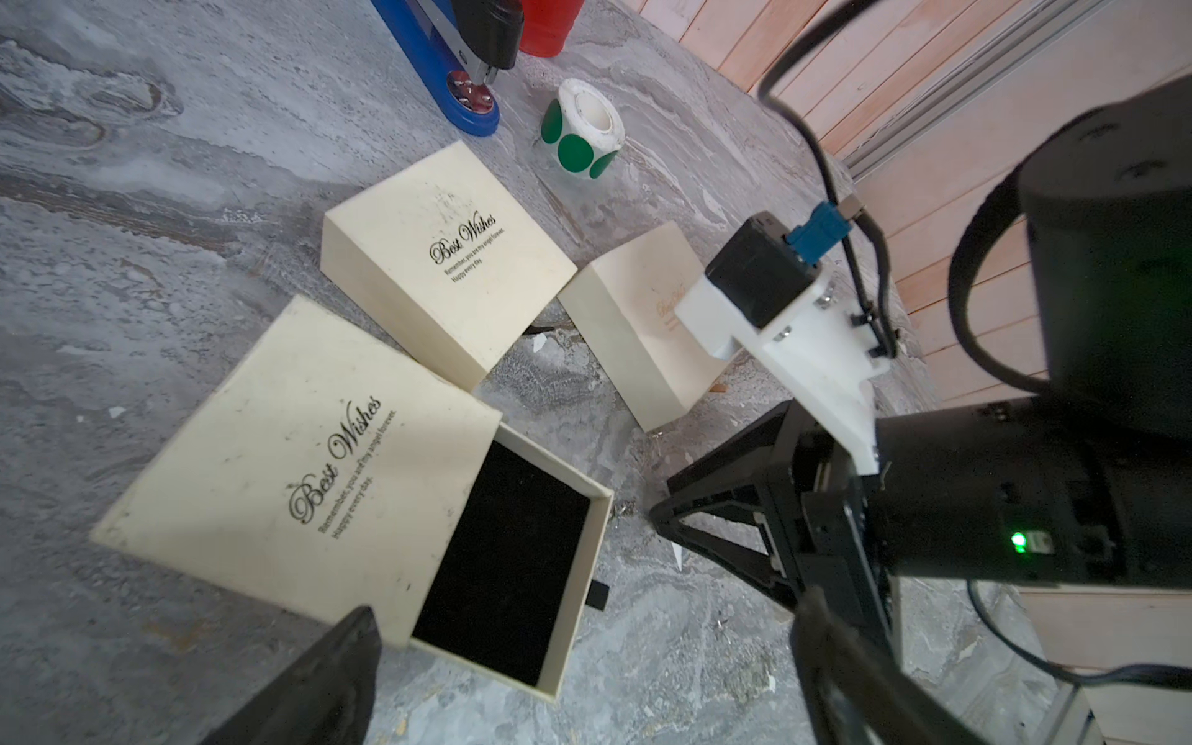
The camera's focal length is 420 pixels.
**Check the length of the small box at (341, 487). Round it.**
14 centimetres.

